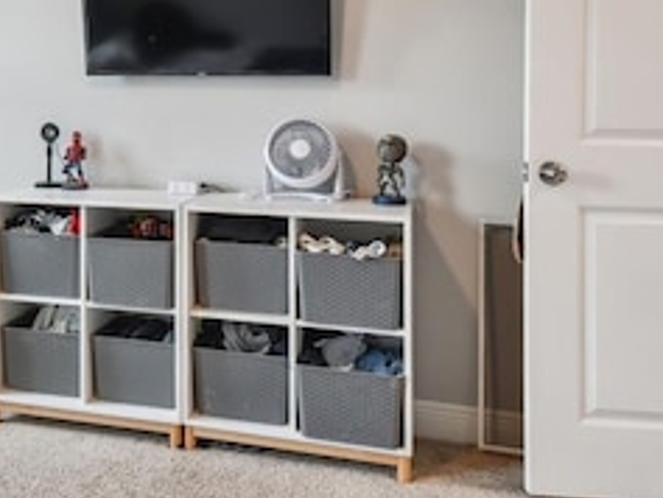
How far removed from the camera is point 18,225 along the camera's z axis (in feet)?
9.61

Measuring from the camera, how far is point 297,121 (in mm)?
2930

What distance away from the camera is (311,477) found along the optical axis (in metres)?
2.74

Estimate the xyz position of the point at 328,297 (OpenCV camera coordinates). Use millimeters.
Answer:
(-25, 143, 2742)

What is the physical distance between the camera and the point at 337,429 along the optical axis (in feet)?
9.09

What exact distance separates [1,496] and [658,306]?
1944 mm

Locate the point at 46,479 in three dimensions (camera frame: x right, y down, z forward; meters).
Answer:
(-0.87, 0.69, 2.56)

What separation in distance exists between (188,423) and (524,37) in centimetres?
166

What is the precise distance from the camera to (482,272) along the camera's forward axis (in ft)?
9.77

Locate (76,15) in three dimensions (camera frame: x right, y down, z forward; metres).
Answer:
(-0.99, -0.90, 3.08)

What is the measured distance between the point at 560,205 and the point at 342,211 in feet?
2.03

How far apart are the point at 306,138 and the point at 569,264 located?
0.90 m

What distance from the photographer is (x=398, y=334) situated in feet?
8.94

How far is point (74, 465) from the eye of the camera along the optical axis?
267 centimetres

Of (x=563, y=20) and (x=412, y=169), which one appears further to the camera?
(x=412, y=169)

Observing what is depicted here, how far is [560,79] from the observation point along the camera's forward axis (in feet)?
8.32

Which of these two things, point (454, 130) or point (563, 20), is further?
point (454, 130)

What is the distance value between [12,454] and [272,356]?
2.95 ft

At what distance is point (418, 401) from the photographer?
10.2ft

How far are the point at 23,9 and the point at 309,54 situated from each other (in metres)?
1.18
